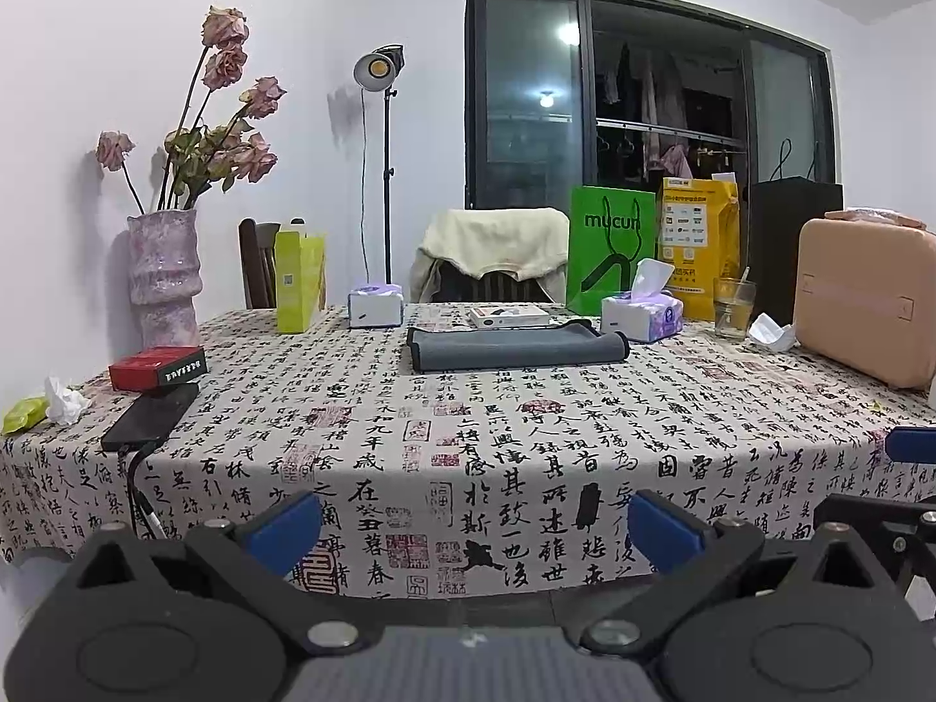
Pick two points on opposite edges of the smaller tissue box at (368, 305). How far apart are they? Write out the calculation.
Real size ~ 10.1 cm
Endpoints: (348, 306), (404, 305)
Size in pixels = sqrt((404 - 348)**2 + (306 - 305)**2) = 56 px
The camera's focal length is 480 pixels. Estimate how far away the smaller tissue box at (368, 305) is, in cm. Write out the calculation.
Depth = focal length * real size / size in pixels = 480 * 10.1 / 56 = 86.6 cm
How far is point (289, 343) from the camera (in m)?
0.755
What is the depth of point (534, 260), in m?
1.785
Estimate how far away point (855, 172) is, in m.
2.209
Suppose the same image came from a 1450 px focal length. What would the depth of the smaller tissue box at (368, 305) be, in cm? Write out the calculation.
Depth = focal length * real size / size in pixels = 1450 * 10.1 / 56 = 261.5 cm
